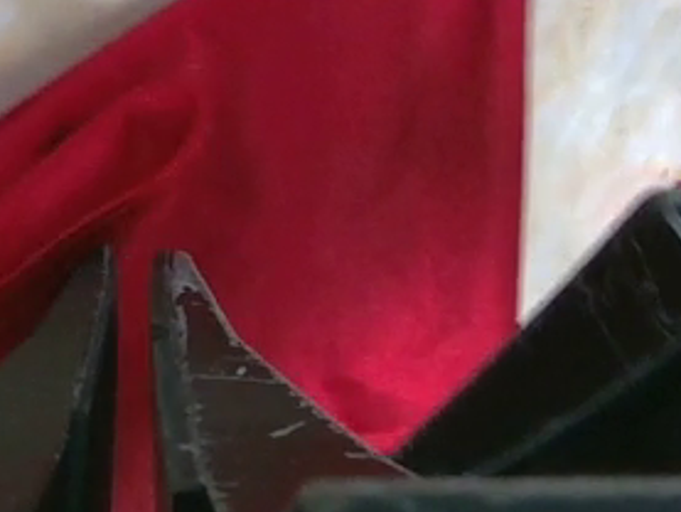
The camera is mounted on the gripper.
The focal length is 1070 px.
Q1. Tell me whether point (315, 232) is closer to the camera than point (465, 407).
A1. No.

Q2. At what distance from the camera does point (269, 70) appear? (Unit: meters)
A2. 0.191

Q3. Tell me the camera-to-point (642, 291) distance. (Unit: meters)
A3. 0.169

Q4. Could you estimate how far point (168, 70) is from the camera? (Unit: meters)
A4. 0.171

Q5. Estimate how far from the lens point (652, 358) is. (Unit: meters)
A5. 0.168

